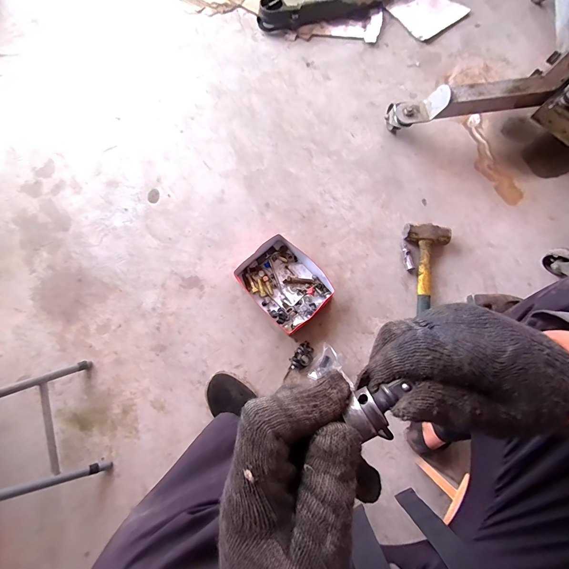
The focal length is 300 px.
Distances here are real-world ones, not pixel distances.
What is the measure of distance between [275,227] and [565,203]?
0.755 m

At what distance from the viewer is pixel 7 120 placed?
91.7 cm

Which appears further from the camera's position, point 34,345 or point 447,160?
point 447,160

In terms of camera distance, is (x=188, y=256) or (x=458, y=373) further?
(x=188, y=256)

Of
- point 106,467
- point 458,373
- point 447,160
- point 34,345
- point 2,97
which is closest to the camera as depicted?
point 458,373

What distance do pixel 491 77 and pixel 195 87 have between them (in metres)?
0.895

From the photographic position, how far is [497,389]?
0.159 m

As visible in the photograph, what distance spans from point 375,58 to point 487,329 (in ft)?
3.473

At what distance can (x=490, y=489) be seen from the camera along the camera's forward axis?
0.348m

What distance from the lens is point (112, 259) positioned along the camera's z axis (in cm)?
79.8

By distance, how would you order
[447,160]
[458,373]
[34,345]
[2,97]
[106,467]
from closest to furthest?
[458,373] → [106,467] → [34,345] → [447,160] → [2,97]

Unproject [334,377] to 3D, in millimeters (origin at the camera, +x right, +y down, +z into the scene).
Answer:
(28, 53, 172)

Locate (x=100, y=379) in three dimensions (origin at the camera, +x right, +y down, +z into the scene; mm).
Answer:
(-440, 228, 728)

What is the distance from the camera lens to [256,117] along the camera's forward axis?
35.01 inches

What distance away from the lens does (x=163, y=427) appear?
0.694 m

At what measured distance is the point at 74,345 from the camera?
747mm

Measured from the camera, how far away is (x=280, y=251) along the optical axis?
0.779m

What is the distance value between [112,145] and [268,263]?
1.910 feet

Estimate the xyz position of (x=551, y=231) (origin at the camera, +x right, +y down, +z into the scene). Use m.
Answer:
(0.693, -0.137, 0.788)

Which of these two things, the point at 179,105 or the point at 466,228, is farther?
the point at 179,105

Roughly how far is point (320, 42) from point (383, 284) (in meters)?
0.793

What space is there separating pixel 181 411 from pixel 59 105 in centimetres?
97.5

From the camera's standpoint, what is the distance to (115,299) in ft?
2.522
